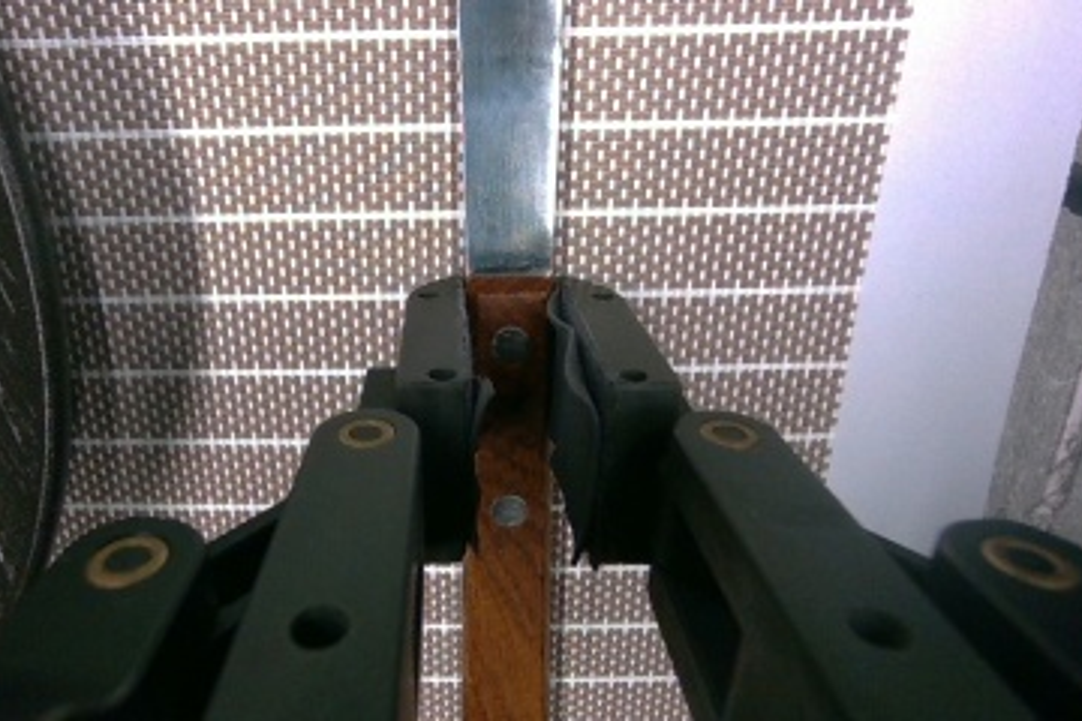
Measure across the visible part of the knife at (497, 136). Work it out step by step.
Actual span: about 1.4 cm
Edges: (464, 136), (557, 136)
Span in the image = 557 - 464 = 93 px
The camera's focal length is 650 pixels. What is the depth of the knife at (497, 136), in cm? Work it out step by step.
Depth = focal length * actual span / span in the image = 650 * 1.4 / 93 = 9.8 cm
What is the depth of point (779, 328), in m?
0.106
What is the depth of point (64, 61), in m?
0.093
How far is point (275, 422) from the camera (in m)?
0.112
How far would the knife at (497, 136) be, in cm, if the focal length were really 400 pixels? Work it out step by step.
Depth = focal length * actual span / span in the image = 400 * 1.4 / 93 = 6.0 cm
